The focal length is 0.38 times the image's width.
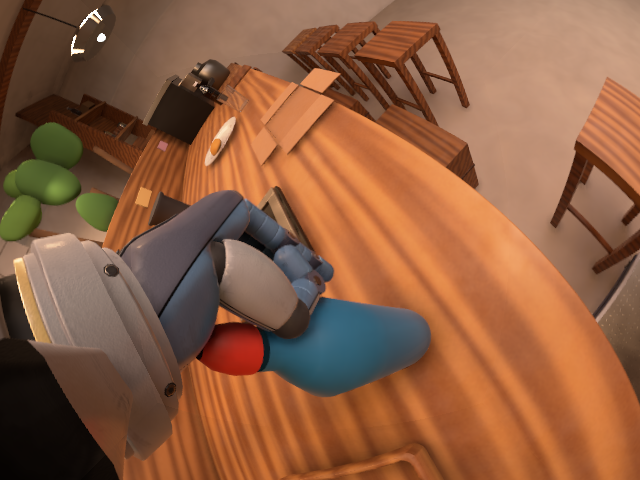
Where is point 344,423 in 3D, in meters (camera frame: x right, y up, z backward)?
(0.028, -0.208, -0.217)

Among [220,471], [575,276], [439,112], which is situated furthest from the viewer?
[439,112]

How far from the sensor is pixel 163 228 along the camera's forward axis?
0.222ft

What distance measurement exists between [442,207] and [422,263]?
0.202 ft

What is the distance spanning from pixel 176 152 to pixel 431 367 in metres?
1.663

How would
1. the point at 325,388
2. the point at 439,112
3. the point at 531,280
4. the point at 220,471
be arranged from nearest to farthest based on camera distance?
the point at 325,388 < the point at 531,280 < the point at 220,471 < the point at 439,112

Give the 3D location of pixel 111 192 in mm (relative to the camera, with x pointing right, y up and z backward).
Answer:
(-2509, 572, -2094)

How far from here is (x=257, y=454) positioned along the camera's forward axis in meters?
0.279

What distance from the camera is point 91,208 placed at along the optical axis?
584mm

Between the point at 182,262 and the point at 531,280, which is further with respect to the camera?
the point at 531,280

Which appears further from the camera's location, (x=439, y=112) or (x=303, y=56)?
(x=303, y=56)

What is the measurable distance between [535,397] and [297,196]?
1.334ft

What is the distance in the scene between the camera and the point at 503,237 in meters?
0.174

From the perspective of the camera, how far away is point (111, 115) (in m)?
1.946

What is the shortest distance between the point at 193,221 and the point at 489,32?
2.745 meters

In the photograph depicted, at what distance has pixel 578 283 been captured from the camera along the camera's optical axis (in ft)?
2.162

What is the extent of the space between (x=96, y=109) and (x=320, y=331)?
336.8 centimetres

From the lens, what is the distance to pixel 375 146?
309mm

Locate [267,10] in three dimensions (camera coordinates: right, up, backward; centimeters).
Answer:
(-68.0, 297.3, -205.8)

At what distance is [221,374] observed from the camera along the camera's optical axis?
400 millimetres

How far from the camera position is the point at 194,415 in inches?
16.45

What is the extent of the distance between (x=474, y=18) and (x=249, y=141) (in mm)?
2782

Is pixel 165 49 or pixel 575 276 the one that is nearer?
pixel 575 276
